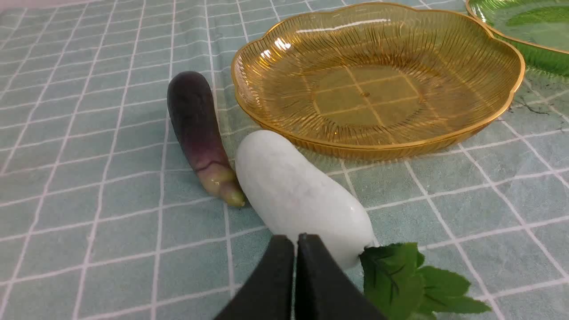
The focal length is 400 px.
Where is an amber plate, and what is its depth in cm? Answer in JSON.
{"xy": [399, 148], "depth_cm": 27.6}
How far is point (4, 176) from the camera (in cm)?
34.4
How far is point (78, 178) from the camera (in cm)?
33.4
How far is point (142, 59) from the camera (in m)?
0.487
